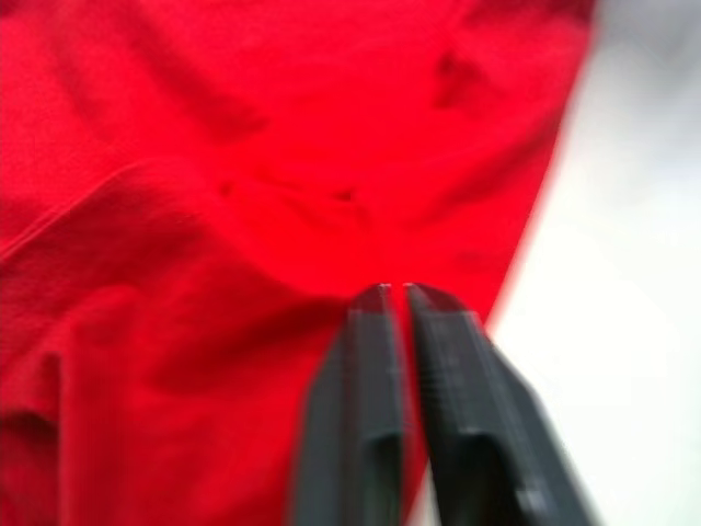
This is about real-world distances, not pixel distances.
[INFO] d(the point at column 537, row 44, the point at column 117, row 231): 0.171 m.
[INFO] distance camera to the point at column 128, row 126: 0.138 m.
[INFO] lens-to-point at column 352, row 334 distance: 0.073 m.
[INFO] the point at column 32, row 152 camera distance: 0.128 m.
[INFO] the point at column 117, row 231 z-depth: 0.101 m.
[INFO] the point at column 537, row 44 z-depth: 0.175 m.
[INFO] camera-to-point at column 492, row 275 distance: 0.119 m.
